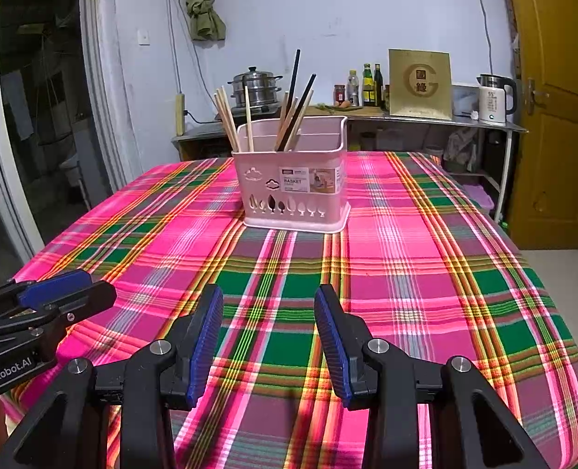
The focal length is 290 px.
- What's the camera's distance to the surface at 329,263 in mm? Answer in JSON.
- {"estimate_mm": 315}
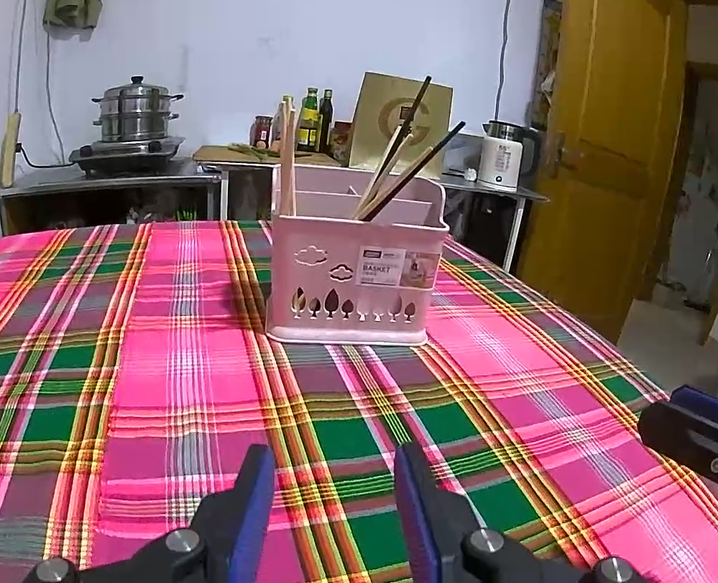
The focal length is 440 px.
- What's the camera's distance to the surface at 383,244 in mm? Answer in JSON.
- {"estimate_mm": 356}
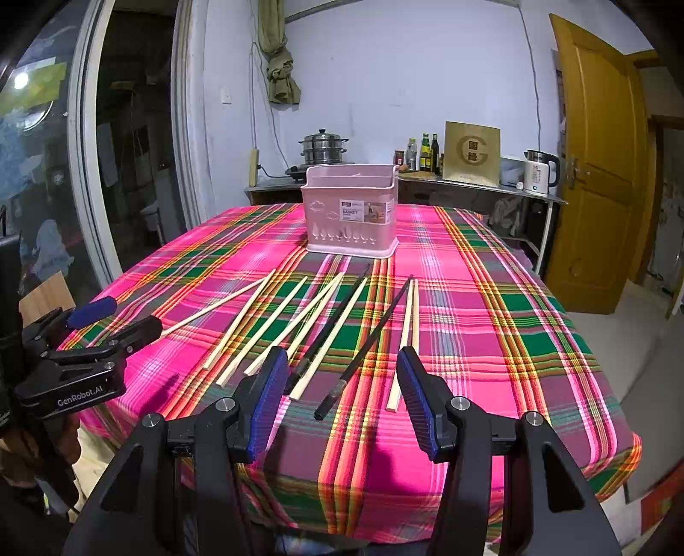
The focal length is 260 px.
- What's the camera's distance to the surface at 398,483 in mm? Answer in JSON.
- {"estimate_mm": 125}
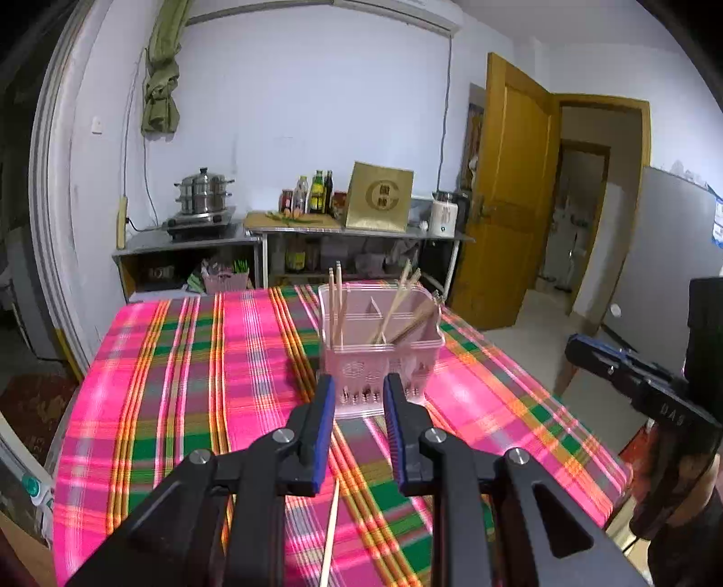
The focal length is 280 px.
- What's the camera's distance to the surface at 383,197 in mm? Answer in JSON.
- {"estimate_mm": 1195}
